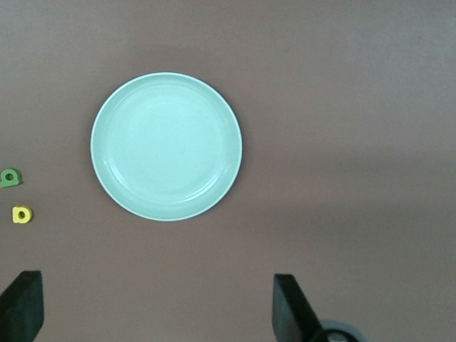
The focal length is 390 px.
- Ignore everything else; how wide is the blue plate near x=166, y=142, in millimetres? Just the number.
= 198
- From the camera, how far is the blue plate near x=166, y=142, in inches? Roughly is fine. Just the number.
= 21
